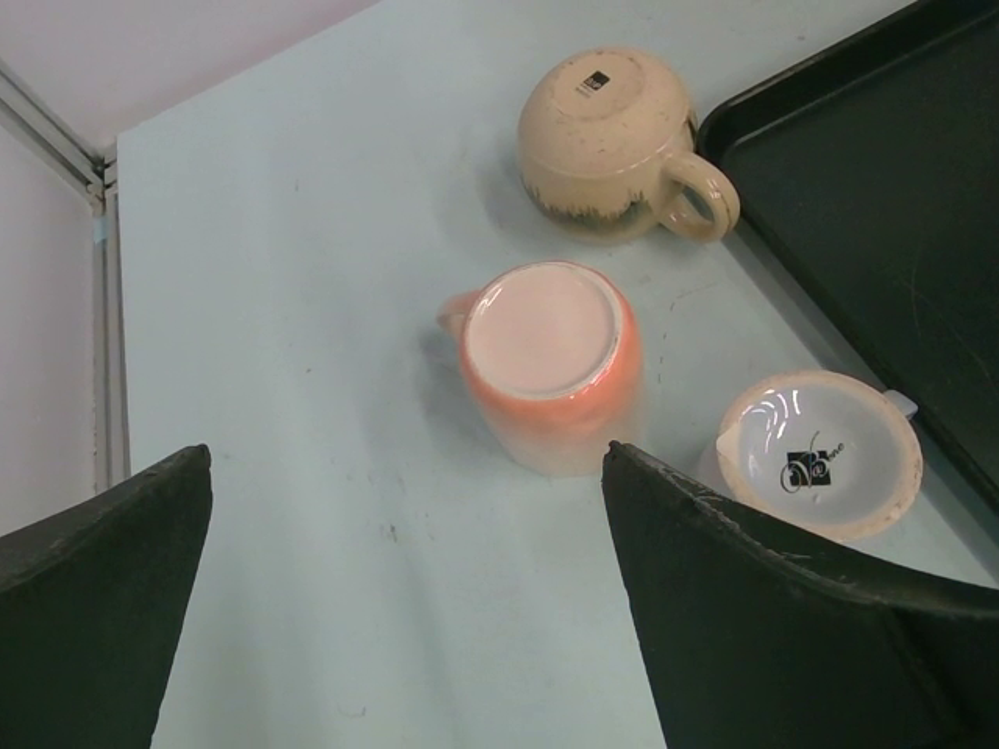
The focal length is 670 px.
Judged from the camera's view, is the sentence 'the mug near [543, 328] is not on the gripper's left' true or false?
[1] false
[2] true
Answer: [2]
Would cropping away the left half of this picture keep the part of the tray near [893, 152] in view?
[1] yes
[2] no
Answer: [1]
